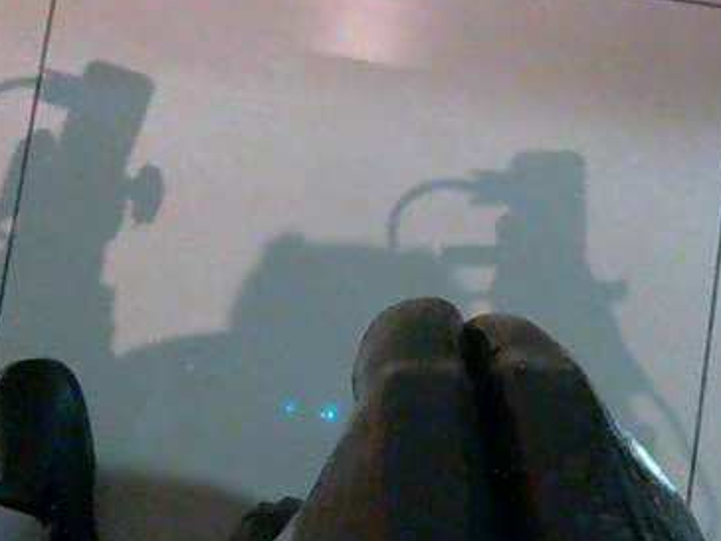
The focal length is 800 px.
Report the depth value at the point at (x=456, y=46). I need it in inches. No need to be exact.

25

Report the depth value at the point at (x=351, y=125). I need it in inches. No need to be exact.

25

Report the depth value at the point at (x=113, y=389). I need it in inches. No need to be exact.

25

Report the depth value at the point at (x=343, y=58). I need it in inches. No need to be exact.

25

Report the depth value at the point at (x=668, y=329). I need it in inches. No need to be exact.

25

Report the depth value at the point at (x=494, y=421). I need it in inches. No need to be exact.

3

